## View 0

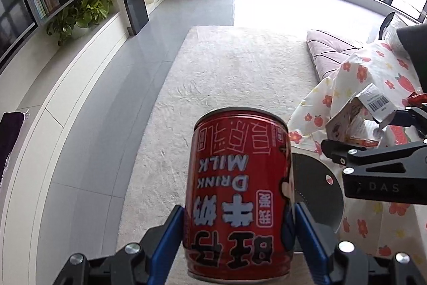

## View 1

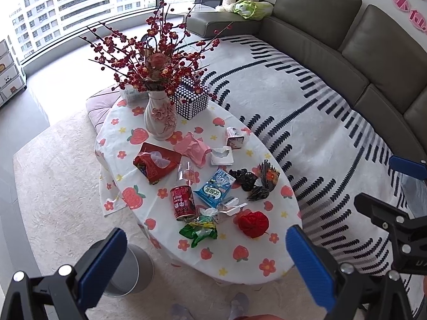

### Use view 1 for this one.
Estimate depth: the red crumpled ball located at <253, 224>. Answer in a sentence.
The red crumpled ball located at <253, 224> is at a depth of 20.8 inches.

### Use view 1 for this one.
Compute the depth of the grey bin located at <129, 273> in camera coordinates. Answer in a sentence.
From where the picture was taken, the grey bin located at <129, 273> is about 30.3 inches away.

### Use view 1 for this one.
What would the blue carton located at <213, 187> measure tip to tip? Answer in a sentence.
Measured end to end, the blue carton located at <213, 187> is approximately 4.6 inches.

